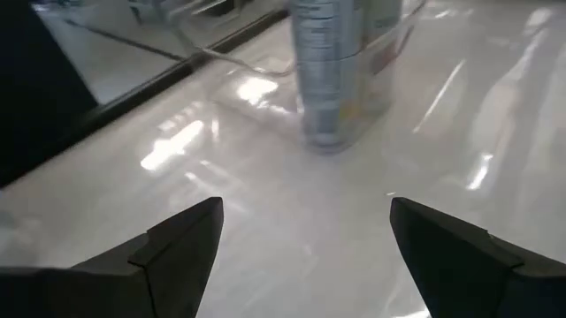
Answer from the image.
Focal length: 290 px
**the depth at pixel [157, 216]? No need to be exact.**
26 centimetres

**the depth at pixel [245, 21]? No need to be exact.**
54 centimetres

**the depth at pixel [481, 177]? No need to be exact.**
25 centimetres

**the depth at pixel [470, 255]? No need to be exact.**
7 centimetres

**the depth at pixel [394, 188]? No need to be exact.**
25 centimetres

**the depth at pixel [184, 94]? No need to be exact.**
41 centimetres

